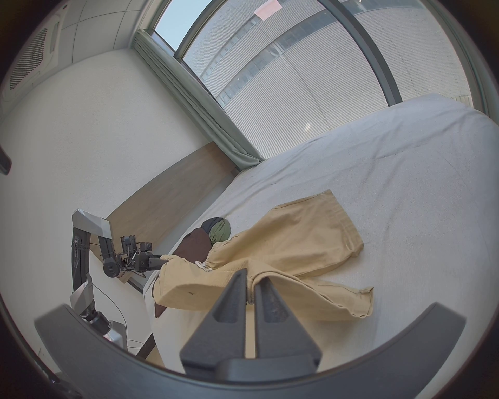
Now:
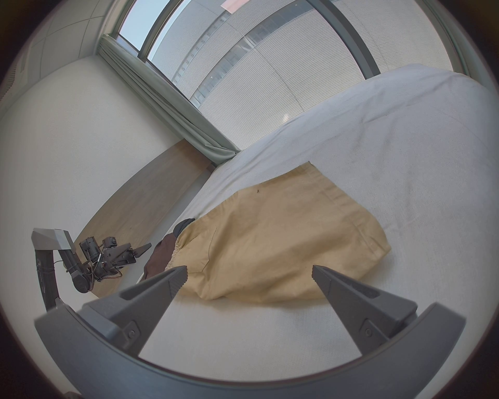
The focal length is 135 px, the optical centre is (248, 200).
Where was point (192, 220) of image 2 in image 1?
[221, 219]
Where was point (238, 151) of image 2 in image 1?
[263, 160]
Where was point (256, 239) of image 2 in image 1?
[283, 241]
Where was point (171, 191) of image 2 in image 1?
[197, 189]
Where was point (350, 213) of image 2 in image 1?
[348, 231]
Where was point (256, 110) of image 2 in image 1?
[283, 124]
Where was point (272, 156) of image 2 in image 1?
[296, 173]
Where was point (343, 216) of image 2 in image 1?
[343, 232]
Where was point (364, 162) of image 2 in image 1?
[366, 195]
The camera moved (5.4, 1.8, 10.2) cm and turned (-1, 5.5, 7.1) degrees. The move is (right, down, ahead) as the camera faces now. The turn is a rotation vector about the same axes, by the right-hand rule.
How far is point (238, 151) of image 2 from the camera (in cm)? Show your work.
In image 1: (263, 160)
Lens distortion: small
With the camera's turn undone = (263, 160) rotated by (1, -5.5, -7.1) degrees = (245, 157)
Disparity in x = 245 - 238 = 7 px, too small to triangulate
Estimated depth ≈ 124.7 cm
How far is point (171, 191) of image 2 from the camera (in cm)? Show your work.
In image 1: (197, 189)
Lens distortion: too large to triangulate
Estimated depth ≈ 100.5 cm
